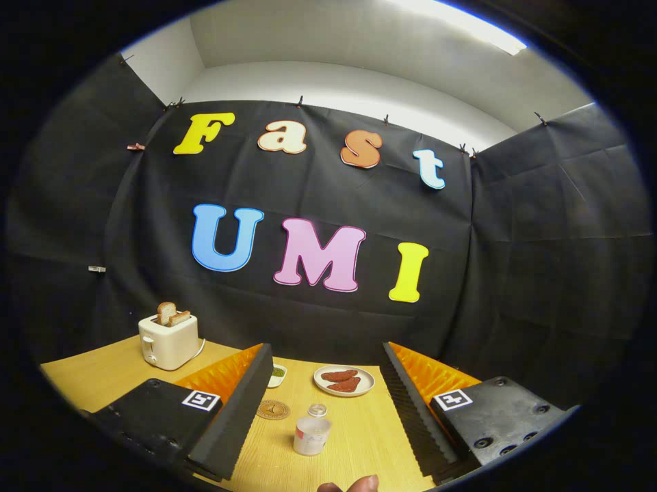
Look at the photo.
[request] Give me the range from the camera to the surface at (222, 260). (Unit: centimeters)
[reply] Depth: 84.7 cm.
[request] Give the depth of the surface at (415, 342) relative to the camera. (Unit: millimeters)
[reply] It's 886 mm away.
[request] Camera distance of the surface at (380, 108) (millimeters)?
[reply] Estimated at 1155 mm.
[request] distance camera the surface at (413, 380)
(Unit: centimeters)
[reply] Its depth is about 8.6 cm.
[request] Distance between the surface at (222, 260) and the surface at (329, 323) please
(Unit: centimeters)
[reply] Somewhere around 53.1 cm.
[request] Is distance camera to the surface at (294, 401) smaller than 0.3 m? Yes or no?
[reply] No
